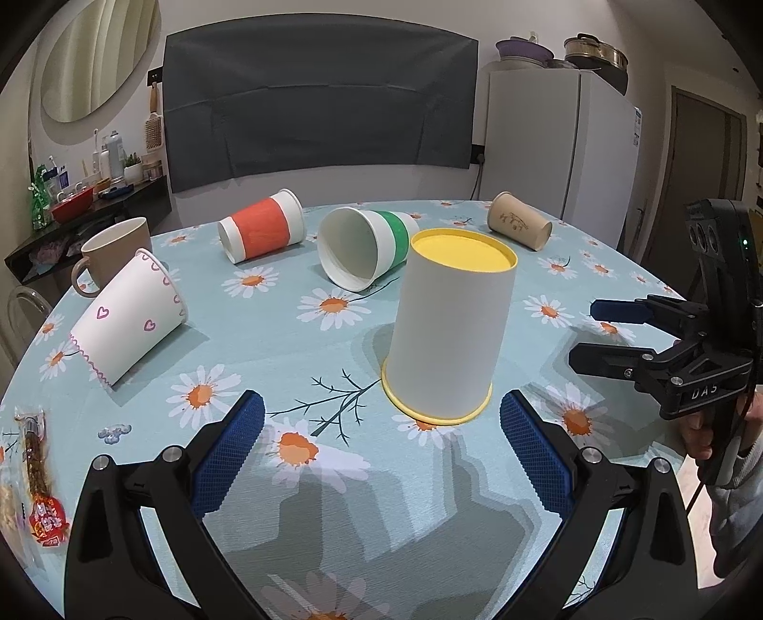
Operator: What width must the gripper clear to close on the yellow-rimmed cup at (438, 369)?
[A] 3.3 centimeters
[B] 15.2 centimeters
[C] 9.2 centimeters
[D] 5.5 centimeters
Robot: [D]
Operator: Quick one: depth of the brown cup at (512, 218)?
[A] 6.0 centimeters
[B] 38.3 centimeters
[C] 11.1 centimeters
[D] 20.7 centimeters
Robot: [B]
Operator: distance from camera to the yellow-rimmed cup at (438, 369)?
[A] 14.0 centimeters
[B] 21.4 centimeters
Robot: [A]
